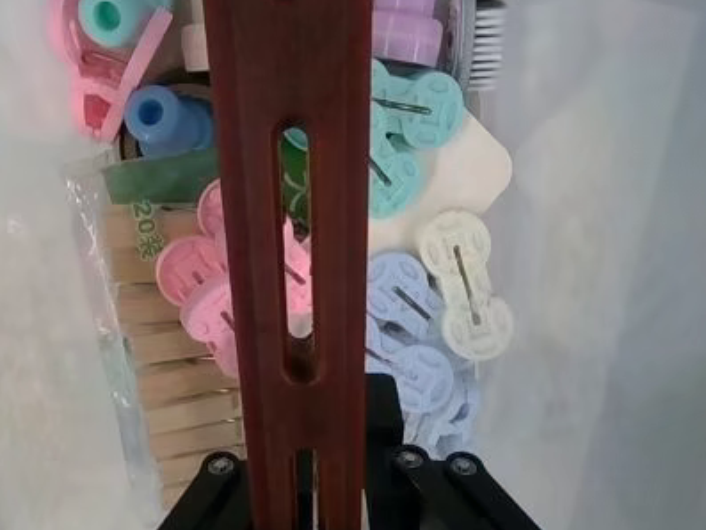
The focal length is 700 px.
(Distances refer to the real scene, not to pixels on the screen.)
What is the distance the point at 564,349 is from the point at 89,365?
214mm

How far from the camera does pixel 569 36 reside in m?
0.262

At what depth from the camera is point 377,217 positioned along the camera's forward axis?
26.2 cm

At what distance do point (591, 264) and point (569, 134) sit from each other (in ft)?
0.190

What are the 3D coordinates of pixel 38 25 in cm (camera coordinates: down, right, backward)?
(-8.4, -11.0, -24.1)

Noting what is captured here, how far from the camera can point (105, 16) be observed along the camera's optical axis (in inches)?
9.27

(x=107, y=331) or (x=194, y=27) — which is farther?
(x=107, y=331)

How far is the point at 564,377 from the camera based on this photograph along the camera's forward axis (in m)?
0.325

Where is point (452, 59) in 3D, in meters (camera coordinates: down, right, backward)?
(-0.071, 0.034, -0.254)

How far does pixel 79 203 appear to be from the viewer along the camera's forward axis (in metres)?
0.260

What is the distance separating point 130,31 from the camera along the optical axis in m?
0.233

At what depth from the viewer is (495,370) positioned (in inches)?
12.23

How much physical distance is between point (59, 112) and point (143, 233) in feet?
0.180

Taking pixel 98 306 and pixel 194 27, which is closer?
pixel 194 27

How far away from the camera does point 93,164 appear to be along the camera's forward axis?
0.856 ft

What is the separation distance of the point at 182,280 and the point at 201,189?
34 millimetres

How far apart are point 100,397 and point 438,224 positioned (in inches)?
6.93

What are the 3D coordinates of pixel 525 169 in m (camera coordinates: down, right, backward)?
(-0.035, 0.064, -0.273)

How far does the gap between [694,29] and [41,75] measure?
0.773 ft

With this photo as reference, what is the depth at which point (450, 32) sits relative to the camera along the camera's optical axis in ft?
0.833
